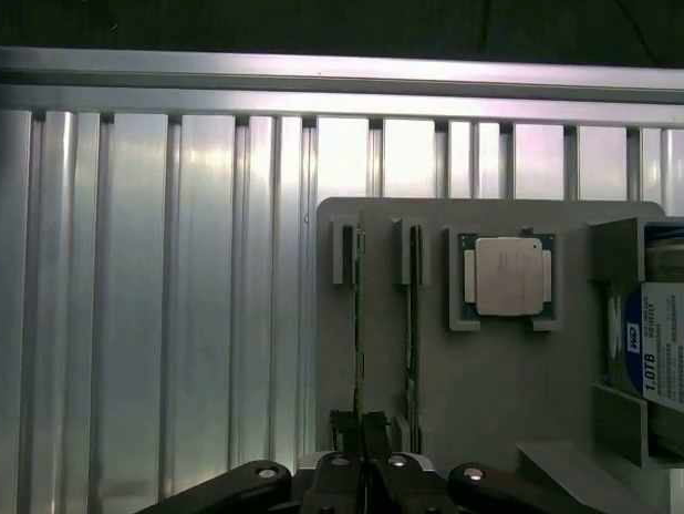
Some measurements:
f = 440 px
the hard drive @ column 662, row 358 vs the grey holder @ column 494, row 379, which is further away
The grey holder.
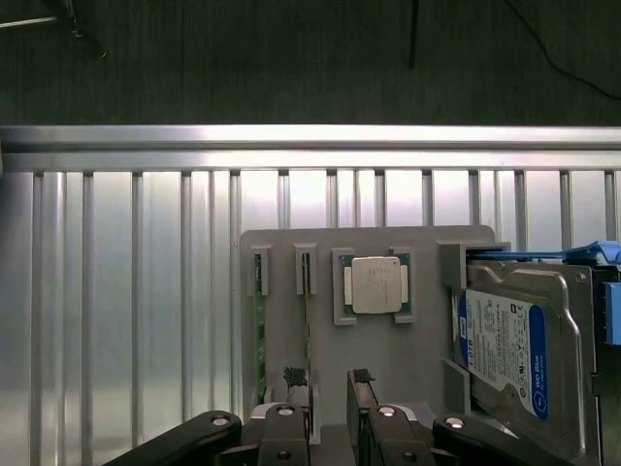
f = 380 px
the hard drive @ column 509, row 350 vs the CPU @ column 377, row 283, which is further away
The CPU.
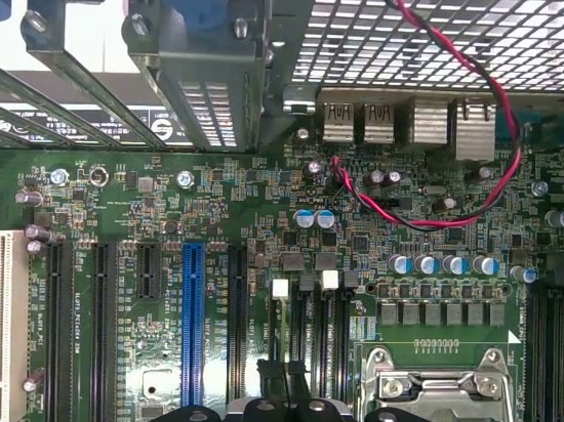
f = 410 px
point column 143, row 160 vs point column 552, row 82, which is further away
Point column 143, row 160.
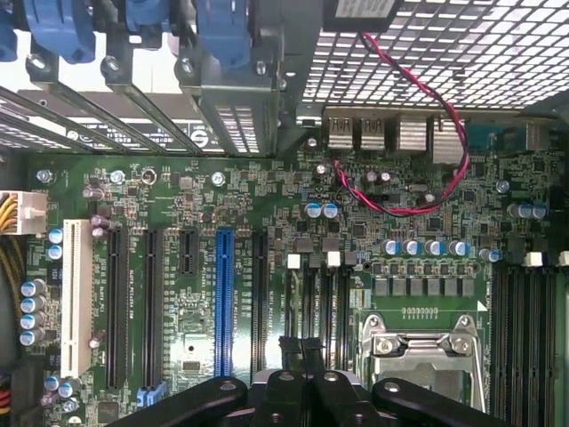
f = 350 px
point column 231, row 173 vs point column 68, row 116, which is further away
Point column 231, row 173.
